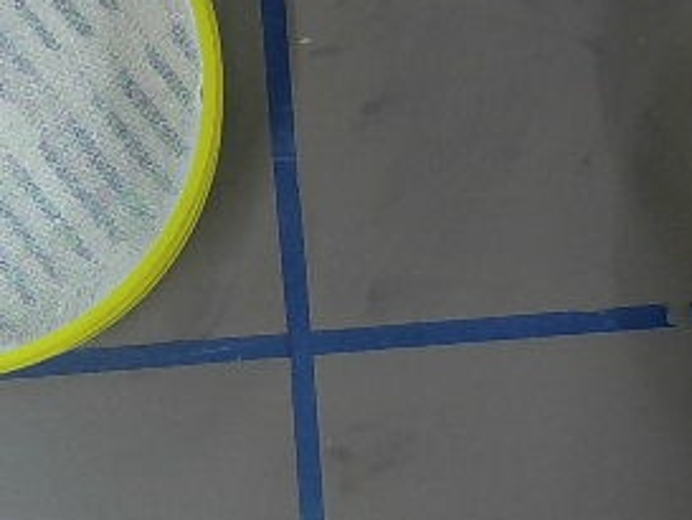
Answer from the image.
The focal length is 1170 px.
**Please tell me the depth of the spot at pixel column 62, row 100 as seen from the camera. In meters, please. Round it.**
approximately 0.45 m

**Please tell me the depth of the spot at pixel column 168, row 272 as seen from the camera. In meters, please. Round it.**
approximately 0.48 m

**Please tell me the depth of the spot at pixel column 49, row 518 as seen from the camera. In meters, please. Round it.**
approximately 0.48 m

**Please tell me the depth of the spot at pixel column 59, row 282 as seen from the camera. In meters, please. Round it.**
approximately 0.45 m

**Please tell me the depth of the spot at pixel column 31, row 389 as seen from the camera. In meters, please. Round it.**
approximately 0.47 m

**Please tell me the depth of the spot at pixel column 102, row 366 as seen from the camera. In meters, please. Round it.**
approximately 0.48 m

